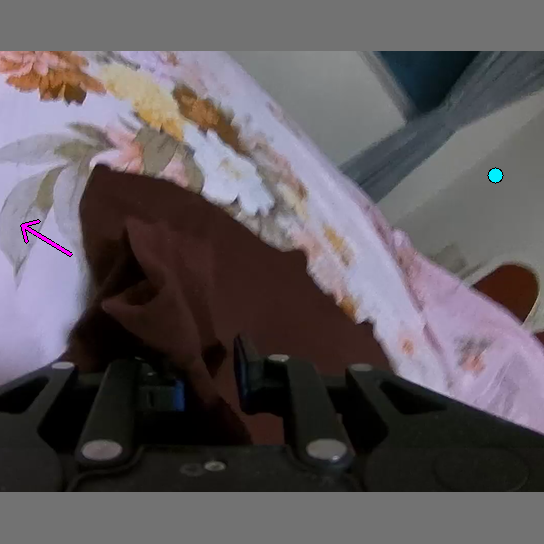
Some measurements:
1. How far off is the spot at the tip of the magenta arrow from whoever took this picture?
About 0.14 meters
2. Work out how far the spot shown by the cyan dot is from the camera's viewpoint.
About 1.82 meters
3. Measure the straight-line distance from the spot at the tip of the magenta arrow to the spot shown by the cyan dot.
About 2.23 meters
